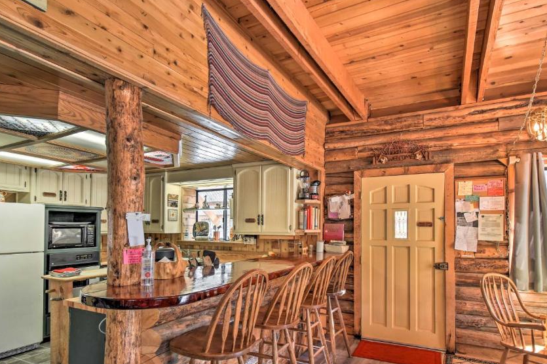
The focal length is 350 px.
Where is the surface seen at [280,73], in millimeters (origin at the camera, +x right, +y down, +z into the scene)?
(63, -1040, 3437)

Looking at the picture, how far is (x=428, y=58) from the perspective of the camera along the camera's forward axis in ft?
11.2

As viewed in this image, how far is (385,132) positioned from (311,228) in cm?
148

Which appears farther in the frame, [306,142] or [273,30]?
[306,142]

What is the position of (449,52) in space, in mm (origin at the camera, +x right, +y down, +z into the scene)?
(1636, -1193, 3303)

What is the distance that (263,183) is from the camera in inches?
175

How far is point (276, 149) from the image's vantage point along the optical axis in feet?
10.9

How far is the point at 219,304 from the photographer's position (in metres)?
1.78

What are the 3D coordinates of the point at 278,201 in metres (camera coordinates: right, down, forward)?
(0.06, 0.24, 4.32)

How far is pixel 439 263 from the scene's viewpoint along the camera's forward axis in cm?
383

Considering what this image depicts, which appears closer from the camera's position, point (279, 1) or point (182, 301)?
point (182, 301)

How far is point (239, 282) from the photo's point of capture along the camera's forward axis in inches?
69.5

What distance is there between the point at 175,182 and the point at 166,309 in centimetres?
364

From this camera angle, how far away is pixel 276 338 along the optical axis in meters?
2.43

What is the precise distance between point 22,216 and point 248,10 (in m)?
3.33

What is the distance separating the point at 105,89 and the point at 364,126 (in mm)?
3285

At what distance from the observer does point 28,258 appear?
12.7 feet

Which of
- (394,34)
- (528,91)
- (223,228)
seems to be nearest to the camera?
(394,34)

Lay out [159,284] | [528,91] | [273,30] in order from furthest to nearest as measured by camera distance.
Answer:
[528,91]
[273,30]
[159,284]

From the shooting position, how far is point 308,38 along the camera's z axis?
2.67m

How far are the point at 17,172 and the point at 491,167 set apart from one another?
18.0ft

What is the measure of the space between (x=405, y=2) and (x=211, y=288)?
2415mm

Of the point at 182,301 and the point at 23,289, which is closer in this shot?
the point at 182,301
